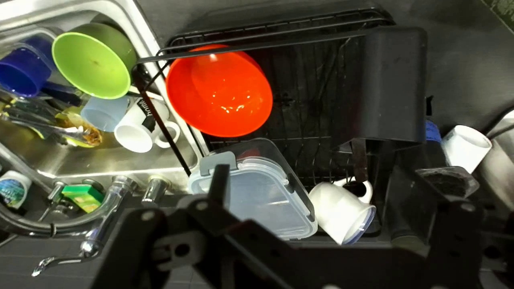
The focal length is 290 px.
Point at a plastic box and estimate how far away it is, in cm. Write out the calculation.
Location: (268, 199)
Edges: (210, 155), (314, 212)
Size in the image = √((314 - 210)² + (212 - 155)²) = 119 px
Real size ≈ 17.7 cm
Depth = focal length · real size / size in the image = 290 · 17.7 / 119 = 43.1 cm
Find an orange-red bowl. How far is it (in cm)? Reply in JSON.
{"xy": [220, 96], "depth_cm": 43.1}
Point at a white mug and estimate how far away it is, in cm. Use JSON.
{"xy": [345, 211], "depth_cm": 48.9}
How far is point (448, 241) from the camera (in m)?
0.089
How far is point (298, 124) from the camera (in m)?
0.481
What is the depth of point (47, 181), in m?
0.791
